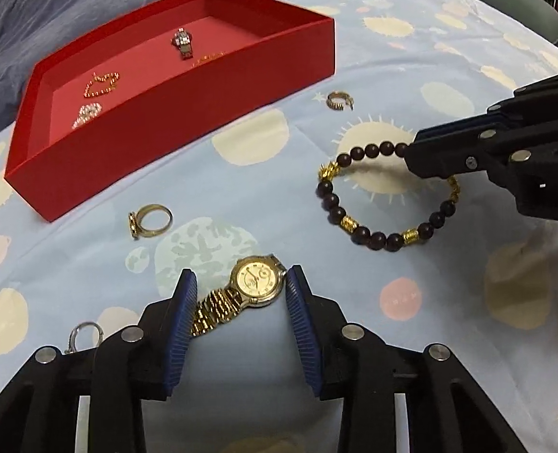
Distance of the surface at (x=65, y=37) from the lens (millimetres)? 500 mm
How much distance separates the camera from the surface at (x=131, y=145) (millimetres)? 157 mm
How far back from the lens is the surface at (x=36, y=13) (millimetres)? 578 mm
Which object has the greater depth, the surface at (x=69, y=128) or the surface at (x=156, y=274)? The surface at (x=69, y=128)
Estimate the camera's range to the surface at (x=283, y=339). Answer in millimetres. 115 mm
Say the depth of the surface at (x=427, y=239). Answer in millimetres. 132 mm
